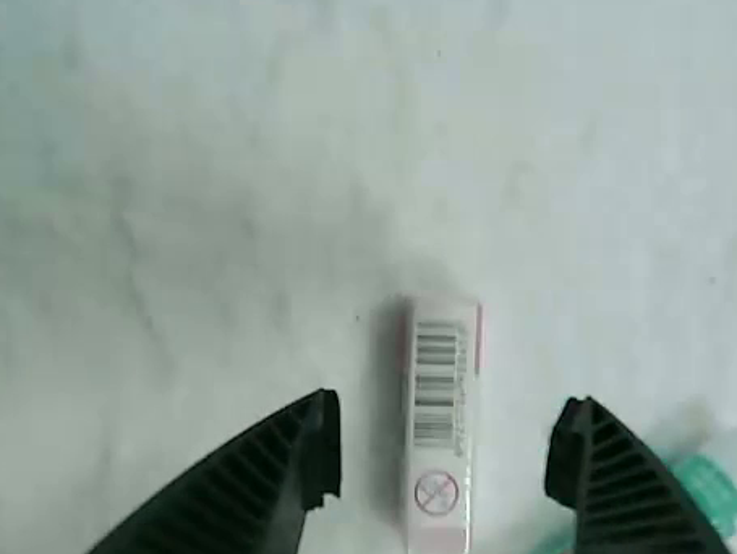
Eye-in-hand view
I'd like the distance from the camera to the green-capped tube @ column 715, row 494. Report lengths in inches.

6.9 in.

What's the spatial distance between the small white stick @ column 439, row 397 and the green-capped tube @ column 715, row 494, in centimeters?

6.9 cm.

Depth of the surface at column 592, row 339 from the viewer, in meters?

0.187 m.

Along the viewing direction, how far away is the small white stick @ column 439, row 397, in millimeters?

175 mm.

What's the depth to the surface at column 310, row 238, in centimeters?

18.1 cm.

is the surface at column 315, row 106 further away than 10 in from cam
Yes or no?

No.

